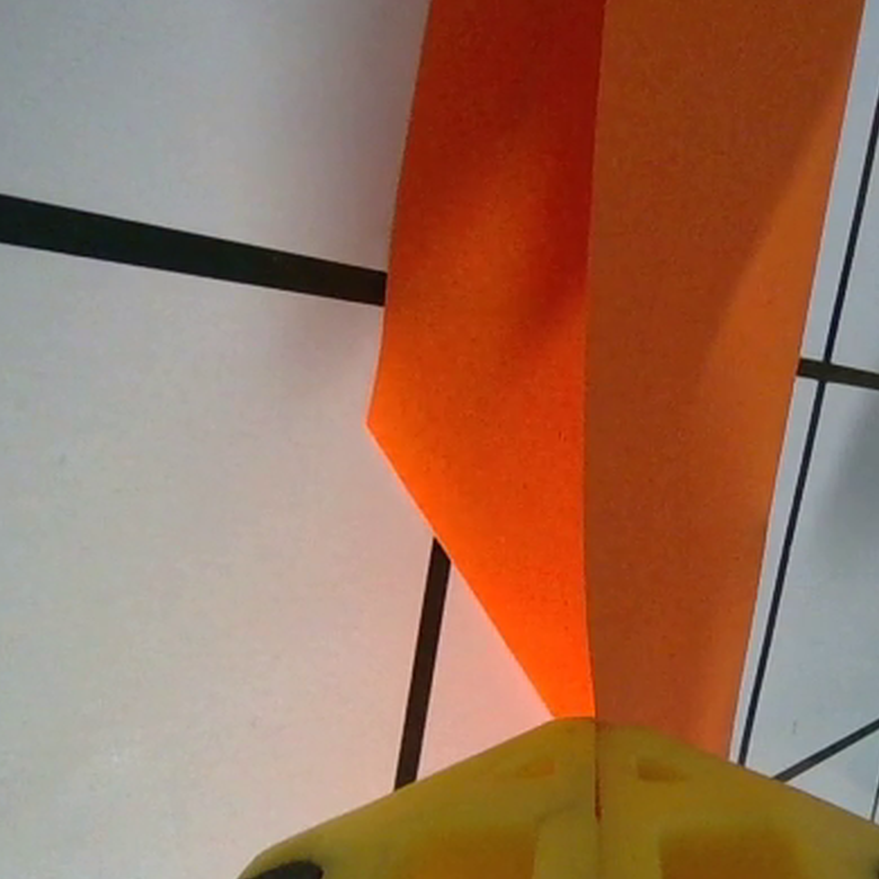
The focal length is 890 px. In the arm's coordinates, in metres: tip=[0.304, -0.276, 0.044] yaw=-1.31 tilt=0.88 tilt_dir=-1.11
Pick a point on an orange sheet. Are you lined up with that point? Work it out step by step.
Orange sheet: pixel (623, 235)
Where the gripper would land if lowered vertically: (383, 656)
Offset right in the picture ≈ 0.039 m
Offset up in the picture ≈ 0.051 m
Picture right, in the arm's axes = (cos(yaw), sin(yaw)) = (cos(-1.31), sin(-1.31)) = (0.258, -0.966)
Picture up, in the arm's axes = (-sin(yaw), cos(yaw)) = (0.966, 0.258)
Move = offset right × picture right + offset up × picture up = 0.039 × (0.258, -0.966) + 0.051 × (0.966, 0.258) = (0.059, -0.025) m
Target = tip + move = (0.304, -0.276) + (0.059, -0.025) = (0.363, -0.301) m
Length of the move = √(0.059² + (-0.025)²) = 0.064 m
Lined up (within 0.02 m)? 0.064 ≥ 0.02, so no
